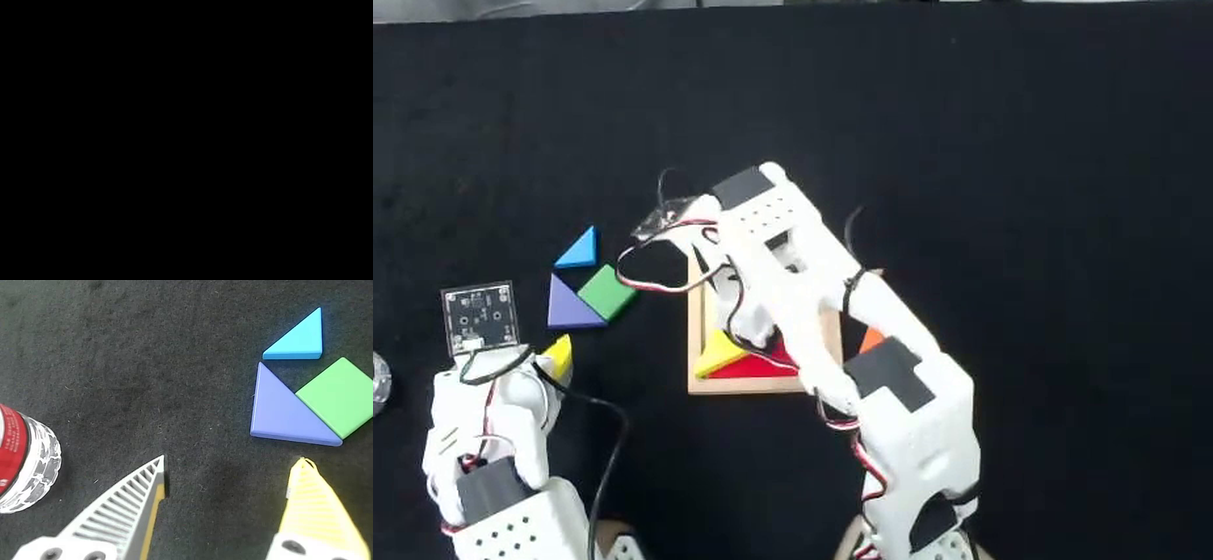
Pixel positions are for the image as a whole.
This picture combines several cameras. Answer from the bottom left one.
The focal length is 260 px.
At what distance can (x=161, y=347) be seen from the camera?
19.3cm

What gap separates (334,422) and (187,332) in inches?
4.44

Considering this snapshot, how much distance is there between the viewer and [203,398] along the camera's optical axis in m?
0.172

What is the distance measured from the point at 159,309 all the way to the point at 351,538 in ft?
0.608

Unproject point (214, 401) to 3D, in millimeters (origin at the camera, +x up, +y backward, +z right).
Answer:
(10, -170, 22)

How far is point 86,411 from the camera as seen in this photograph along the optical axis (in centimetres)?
18.8

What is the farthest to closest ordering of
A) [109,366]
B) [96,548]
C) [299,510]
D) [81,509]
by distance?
1. [109,366]
2. [81,509]
3. [299,510]
4. [96,548]

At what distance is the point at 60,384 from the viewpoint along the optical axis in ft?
0.657

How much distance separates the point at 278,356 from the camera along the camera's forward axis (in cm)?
16.6

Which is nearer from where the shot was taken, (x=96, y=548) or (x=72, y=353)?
(x=96, y=548)

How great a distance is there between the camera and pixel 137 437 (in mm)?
172

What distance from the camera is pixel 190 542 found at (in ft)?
0.473

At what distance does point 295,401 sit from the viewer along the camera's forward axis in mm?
148

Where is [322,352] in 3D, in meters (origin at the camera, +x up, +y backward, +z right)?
(0.040, -0.165, 0.088)

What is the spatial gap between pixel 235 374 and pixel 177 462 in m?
0.068

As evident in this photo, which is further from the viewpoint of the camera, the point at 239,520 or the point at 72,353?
the point at 72,353

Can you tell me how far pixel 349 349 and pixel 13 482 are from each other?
206 mm

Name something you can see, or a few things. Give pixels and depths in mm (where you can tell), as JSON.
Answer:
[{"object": "purple triangle", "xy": [283, 417], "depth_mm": 147}, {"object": "glass jar", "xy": [23, 461]}]
